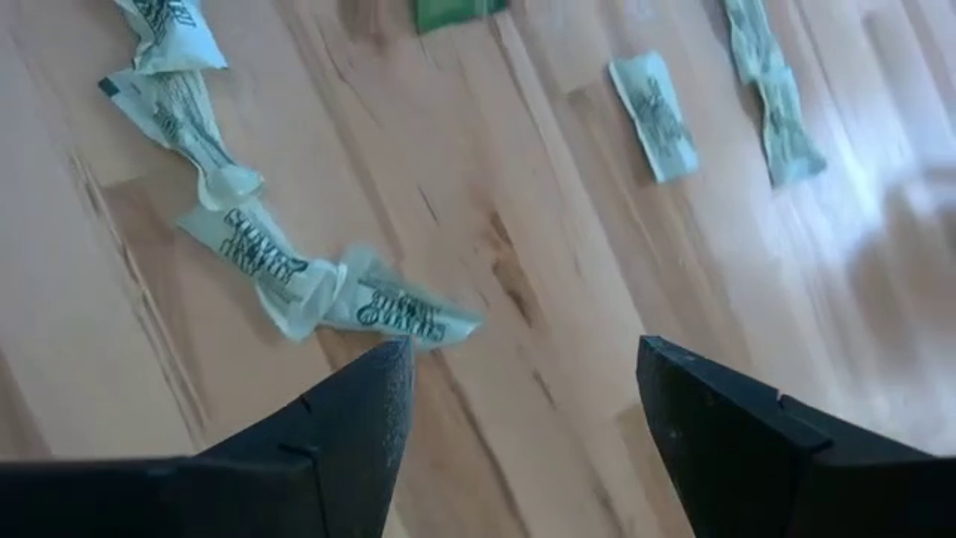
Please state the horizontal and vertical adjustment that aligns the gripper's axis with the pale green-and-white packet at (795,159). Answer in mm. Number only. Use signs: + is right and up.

158, 20

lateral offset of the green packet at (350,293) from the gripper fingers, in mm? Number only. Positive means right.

-62

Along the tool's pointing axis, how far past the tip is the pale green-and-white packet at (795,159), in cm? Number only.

17.1

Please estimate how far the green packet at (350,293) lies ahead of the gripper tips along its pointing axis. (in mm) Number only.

74

